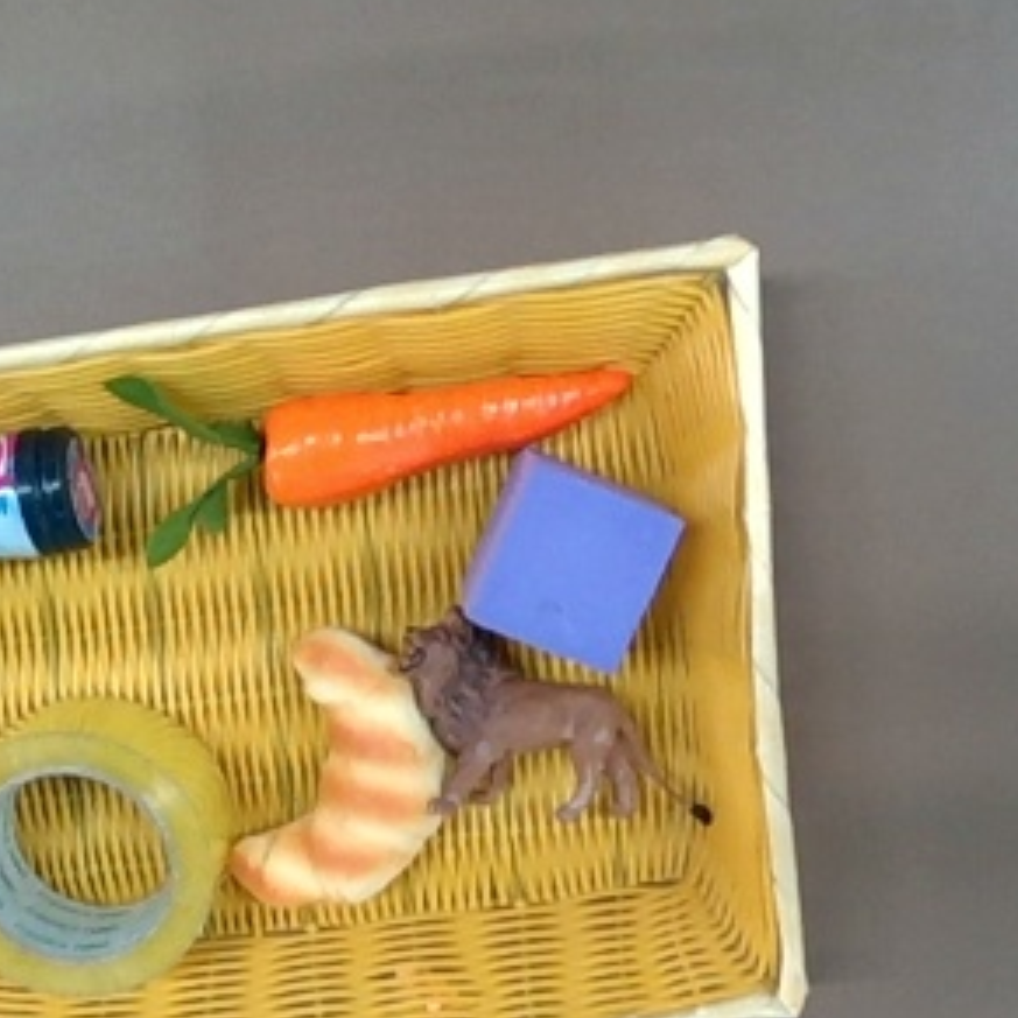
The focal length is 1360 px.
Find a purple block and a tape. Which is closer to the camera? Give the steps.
Purple block: pixel (575, 550), depth ≈ 48.1 cm
Tape: pixel (54, 942), depth ≈ 54.0 cm
Depths: 48.1 < 54.0
Closer to the camera: purple block
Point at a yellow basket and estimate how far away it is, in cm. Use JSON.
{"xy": [533, 935], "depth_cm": 55.9}
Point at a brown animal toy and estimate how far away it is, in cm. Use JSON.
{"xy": [495, 715], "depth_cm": 52.4}
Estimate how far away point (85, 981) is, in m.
0.53
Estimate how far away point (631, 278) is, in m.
0.47
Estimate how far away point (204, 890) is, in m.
0.52
